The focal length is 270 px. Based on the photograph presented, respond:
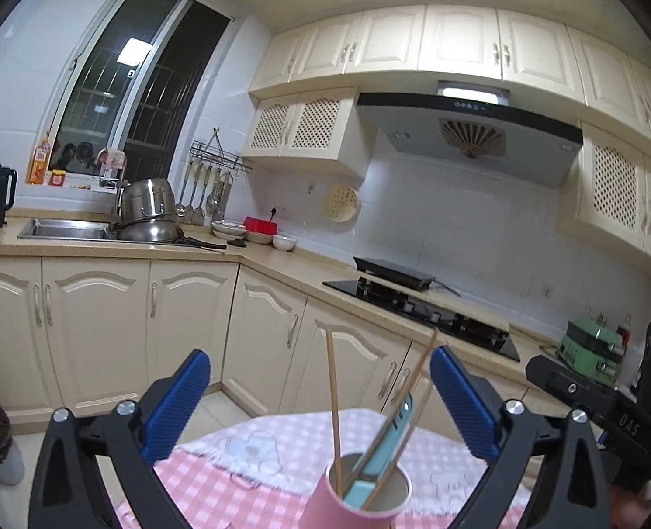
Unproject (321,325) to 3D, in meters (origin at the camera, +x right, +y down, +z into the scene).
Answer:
(-0.013, 0.216, 0.935)

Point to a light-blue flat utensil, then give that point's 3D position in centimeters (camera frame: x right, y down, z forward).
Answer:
[386, 454], at (5.9, 17.8, 20.2)

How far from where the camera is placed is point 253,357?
1.130m

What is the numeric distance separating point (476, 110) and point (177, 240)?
4.137 ft

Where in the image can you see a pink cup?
[338,515]

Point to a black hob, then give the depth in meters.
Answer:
[425, 314], 0.901 meters

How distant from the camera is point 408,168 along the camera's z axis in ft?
4.420

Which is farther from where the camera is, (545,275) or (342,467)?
(545,275)

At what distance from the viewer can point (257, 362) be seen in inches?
43.87

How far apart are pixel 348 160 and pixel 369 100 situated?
404mm

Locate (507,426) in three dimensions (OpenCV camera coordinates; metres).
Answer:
(0.056, 0.049, 0.057)

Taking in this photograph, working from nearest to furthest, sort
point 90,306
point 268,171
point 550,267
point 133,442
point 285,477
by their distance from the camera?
point 133,442, point 285,477, point 90,306, point 550,267, point 268,171

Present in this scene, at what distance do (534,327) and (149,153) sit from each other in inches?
87.58

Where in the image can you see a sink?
[68,229]

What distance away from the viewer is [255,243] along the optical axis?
5.492ft

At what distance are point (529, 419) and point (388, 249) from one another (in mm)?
1388

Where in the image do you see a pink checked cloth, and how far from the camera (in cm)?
[230,485], 21.5 cm

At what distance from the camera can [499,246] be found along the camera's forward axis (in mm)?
1091

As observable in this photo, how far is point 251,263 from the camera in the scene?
113.8cm

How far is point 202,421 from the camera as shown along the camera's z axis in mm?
1023

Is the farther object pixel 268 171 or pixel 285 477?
pixel 268 171

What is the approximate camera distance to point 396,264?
4.518 feet
